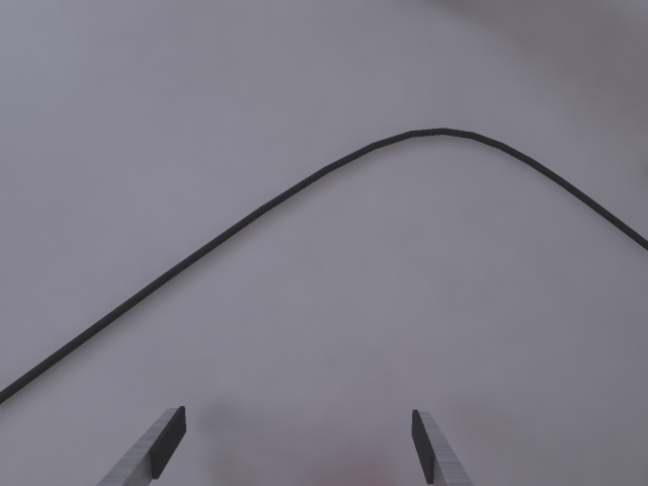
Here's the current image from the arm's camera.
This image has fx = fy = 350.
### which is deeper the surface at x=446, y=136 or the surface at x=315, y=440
surface at x=446, y=136

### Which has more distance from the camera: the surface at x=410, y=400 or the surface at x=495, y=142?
surface at x=495, y=142

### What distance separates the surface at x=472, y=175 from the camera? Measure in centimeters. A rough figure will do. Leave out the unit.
16

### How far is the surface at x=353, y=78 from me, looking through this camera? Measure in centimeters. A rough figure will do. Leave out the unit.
17

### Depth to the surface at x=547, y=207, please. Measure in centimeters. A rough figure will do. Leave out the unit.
16

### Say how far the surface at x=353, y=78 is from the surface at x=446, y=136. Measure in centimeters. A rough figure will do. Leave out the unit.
5

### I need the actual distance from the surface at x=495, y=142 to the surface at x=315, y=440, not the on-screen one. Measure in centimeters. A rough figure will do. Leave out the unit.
15

